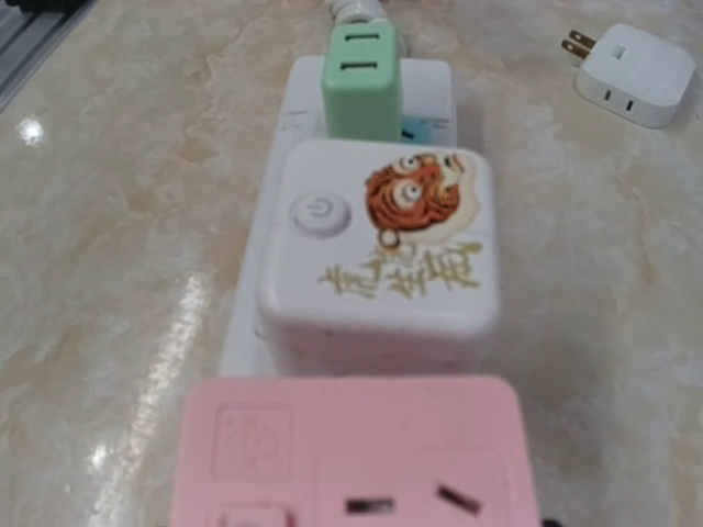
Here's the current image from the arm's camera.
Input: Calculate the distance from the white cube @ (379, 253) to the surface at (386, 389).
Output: Approx. 4.2 cm.
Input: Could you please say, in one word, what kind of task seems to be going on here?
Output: Plugging
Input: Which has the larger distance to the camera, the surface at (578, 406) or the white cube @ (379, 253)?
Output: The surface at (578, 406).
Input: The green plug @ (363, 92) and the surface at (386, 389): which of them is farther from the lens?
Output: The green plug @ (363, 92).
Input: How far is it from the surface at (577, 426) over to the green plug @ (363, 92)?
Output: Approx. 14.1 cm.
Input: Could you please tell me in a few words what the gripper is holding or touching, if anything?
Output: No gripper is clearly visible
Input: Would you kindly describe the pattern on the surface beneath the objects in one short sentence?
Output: The surface has a glossy, marble-like pattern in beige and cream tones.
